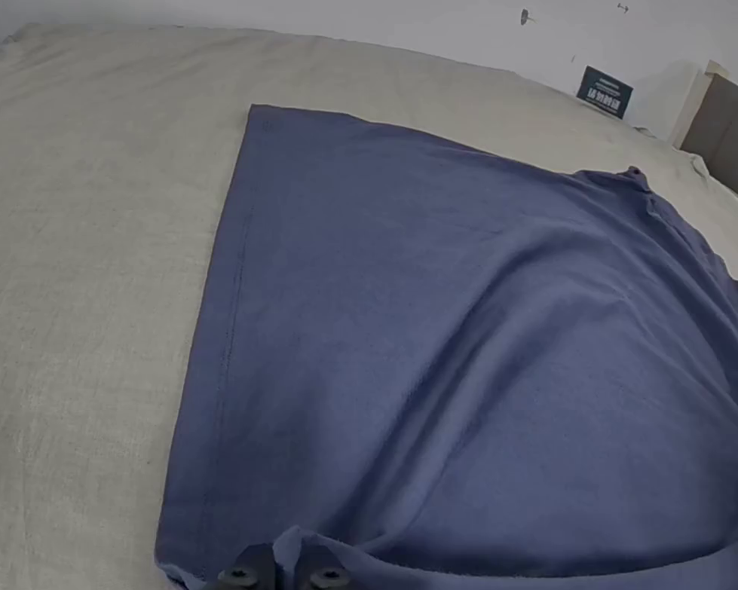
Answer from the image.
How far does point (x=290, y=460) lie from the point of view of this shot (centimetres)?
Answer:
I'd estimate 16.5 centimetres.
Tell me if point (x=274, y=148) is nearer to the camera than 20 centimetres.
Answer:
no
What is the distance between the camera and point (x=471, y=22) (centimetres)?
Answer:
About 97.6 centimetres.
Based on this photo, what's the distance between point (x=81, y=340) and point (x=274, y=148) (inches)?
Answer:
Best guess: 9.4 inches.
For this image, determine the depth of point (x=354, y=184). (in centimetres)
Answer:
It's about 33.8 centimetres away.
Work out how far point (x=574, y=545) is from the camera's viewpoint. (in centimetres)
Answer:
The camera is 16.6 centimetres from point (x=574, y=545).
